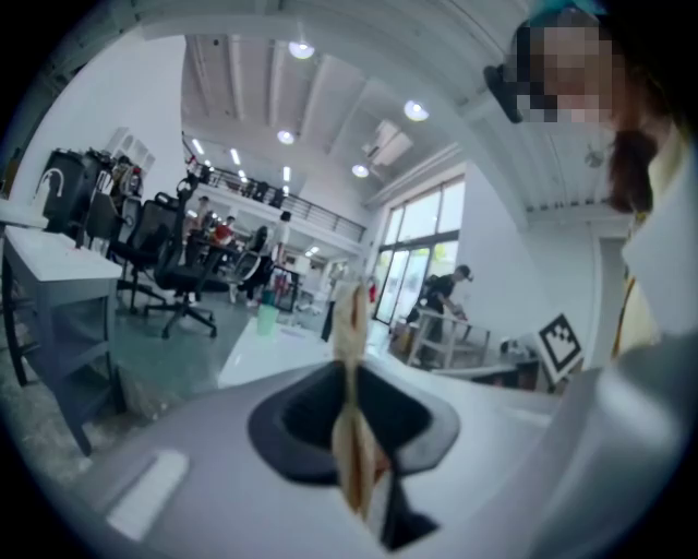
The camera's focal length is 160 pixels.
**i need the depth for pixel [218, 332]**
Roughly 1.16 metres.

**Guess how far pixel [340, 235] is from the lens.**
Roughly 6.25 metres.

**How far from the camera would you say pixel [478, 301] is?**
Roughly 2.16 metres.

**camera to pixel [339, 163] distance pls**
Roughly 5.84 metres.

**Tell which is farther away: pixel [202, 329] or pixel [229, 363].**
Pixel [202, 329].

